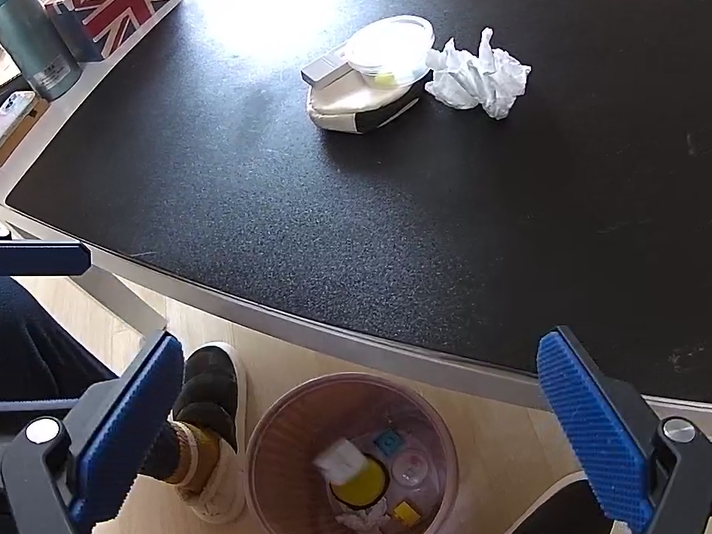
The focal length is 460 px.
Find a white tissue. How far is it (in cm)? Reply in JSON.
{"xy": [489, 80], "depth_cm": 25.5}
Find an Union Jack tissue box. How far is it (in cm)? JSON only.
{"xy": [101, 16], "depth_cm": 45.3}
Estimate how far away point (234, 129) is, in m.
0.331
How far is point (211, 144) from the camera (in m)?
0.326
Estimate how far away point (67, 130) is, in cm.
40.1
